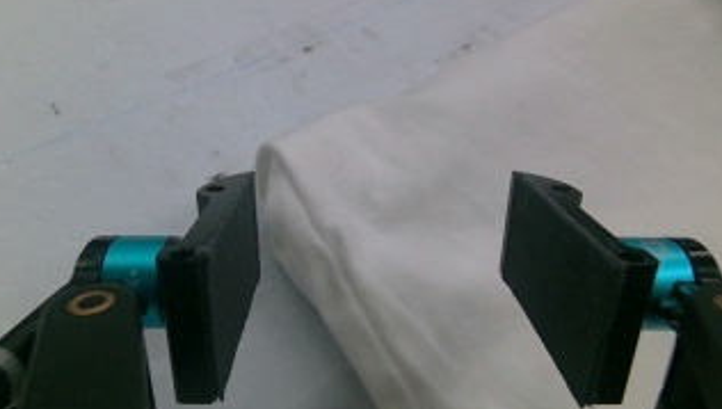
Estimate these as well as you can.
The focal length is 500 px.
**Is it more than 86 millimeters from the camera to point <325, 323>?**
Yes.

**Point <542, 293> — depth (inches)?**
About 3.7 inches.

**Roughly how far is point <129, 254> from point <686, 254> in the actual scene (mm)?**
Somewhere around 90 millimeters.

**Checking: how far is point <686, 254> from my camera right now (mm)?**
About 82 millimeters from the camera.

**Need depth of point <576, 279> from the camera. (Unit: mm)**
Approximately 84 millimeters.

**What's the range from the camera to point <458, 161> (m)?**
I'd estimate 0.178 meters.

